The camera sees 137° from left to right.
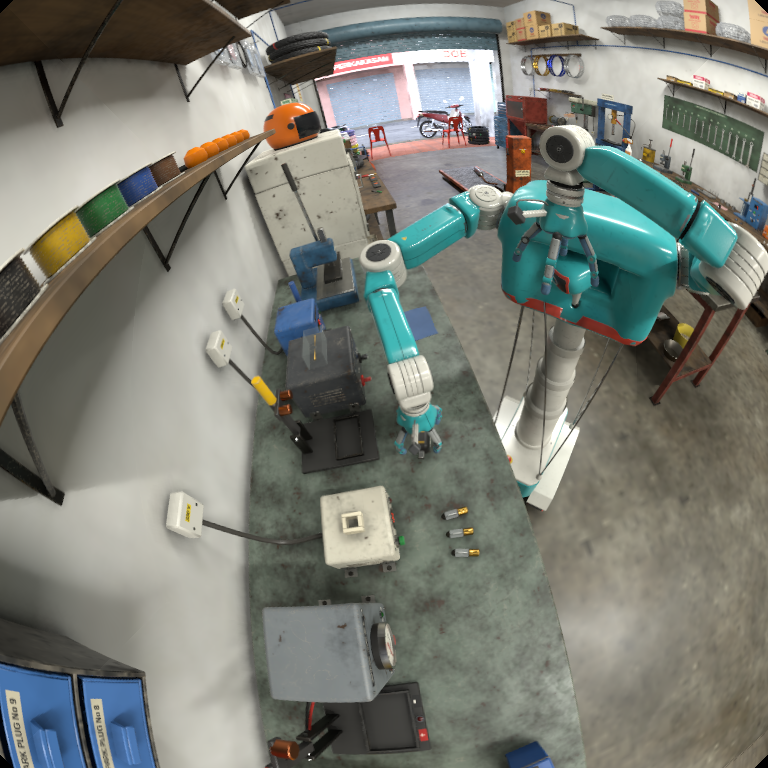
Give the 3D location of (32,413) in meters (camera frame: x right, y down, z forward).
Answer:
(-0.447, 0.038, 0.231)

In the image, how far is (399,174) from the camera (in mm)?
4933

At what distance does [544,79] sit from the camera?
11.748 feet

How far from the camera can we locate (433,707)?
1.282ft

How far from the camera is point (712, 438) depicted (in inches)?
48.72

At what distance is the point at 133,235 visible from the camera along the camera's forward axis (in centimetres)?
22.2

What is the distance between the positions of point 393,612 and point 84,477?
0.600 m

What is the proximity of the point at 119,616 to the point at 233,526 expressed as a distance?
1.308ft

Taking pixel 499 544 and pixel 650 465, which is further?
pixel 650 465

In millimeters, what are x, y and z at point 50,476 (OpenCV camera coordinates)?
(-428, 119, 240)

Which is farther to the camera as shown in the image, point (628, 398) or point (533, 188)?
point (628, 398)

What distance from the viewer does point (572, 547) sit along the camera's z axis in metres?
1.176

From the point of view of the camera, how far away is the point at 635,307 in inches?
21.62

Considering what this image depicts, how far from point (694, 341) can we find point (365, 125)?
59.770 feet

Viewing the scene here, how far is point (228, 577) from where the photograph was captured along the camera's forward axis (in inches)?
22.14

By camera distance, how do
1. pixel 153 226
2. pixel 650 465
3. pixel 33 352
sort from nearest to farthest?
pixel 33 352 → pixel 153 226 → pixel 650 465

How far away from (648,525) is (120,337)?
2.068 m

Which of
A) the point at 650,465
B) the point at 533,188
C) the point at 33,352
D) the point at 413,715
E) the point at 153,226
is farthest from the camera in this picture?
the point at 650,465

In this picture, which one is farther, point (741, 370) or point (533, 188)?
point (741, 370)

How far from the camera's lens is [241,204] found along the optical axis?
1.100 m

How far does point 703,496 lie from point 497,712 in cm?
171.4

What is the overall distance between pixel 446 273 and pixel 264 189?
179.2 centimetres

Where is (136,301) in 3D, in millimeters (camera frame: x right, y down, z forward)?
(-482, -161, 483)
